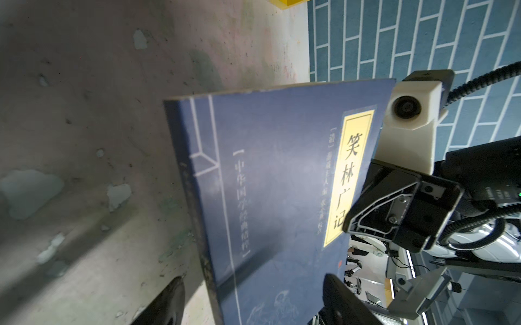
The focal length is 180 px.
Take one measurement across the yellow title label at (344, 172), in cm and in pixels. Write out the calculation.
Physical size ≈ 8.8 cm
Endpoints: (328, 244), (359, 113)
Size in pixels = √((359 - 328)² + (244 - 113)²) = 135 px
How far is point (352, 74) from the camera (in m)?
0.560
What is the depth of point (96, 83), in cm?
10.1
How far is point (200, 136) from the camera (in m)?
0.054
